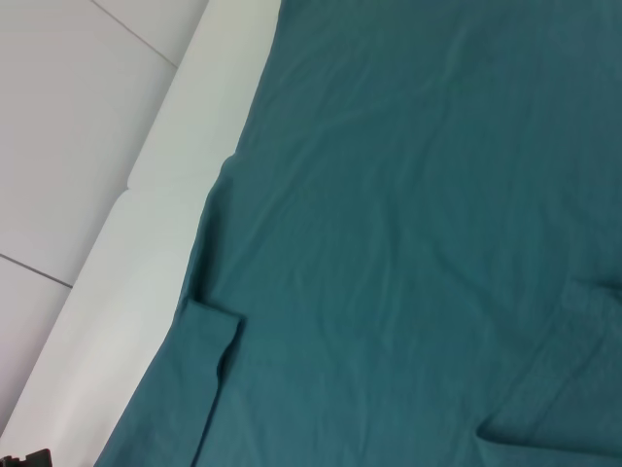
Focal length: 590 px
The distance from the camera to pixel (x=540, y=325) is 32 centimetres.
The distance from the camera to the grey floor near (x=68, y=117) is 84 centimetres.
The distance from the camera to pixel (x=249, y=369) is 47 centimetres.
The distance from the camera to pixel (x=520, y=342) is 32 centimetres.
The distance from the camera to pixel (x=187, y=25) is 97 centimetres.
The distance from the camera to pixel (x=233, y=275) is 55 centimetres.
